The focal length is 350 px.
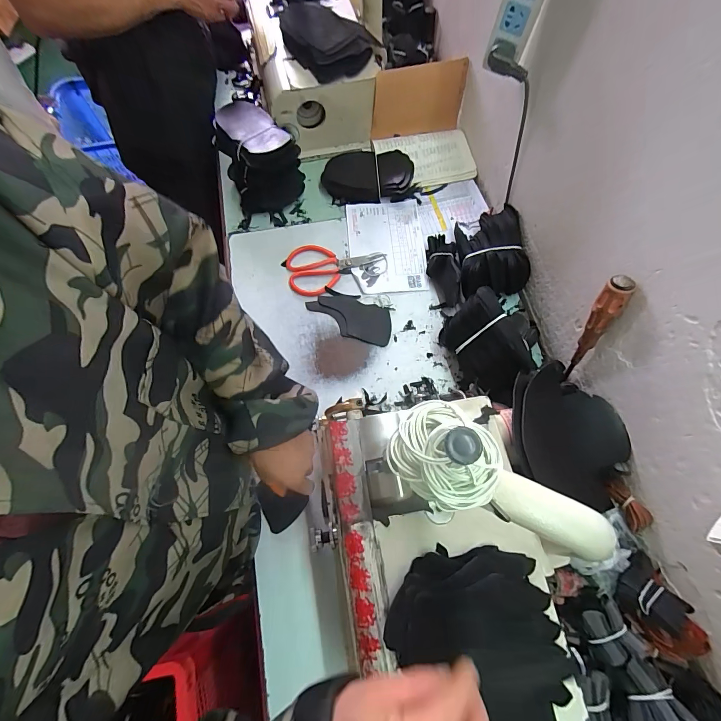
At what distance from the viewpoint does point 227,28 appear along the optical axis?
0.772m

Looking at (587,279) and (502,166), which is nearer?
(587,279)

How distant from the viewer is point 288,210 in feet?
2.382

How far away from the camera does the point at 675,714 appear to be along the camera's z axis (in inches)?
16.07

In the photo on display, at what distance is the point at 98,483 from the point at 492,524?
14.86 inches

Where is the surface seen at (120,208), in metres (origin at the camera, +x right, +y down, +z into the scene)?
(-0.173, -0.110, 0.255)

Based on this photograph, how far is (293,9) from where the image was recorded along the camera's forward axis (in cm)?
67.6

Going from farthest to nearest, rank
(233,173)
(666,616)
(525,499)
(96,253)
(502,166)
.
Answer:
1. (233,173)
2. (502,166)
3. (666,616)
4. (525,499)
5. (96,253)

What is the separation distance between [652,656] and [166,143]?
1244 millimetres

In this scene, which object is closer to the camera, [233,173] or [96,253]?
[96,253]

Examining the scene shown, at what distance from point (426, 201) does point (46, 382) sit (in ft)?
2.324

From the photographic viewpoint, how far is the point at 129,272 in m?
0.278

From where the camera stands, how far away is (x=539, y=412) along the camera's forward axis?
52.7 cm

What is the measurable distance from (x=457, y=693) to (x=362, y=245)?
2.109 ft

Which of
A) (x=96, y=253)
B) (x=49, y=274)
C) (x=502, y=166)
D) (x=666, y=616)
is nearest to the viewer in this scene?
(x=49, y=274)

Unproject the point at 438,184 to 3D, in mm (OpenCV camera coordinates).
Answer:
(165, -370, 745)

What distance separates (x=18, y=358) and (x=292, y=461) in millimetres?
311

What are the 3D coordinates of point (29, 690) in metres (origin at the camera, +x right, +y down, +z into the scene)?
(-0.182, 0.181, 0.194)

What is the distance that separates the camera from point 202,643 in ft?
2.832

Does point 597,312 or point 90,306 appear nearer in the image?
point 90,306

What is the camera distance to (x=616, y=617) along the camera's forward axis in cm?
44.5

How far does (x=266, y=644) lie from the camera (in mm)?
487

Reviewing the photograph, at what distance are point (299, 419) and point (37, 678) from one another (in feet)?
0.889
